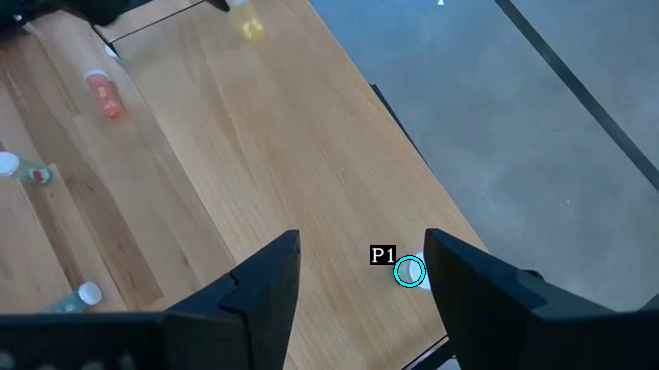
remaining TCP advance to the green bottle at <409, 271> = 104 mm
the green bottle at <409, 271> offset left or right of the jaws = 41 mm to the right
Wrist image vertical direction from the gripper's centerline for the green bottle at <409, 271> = down
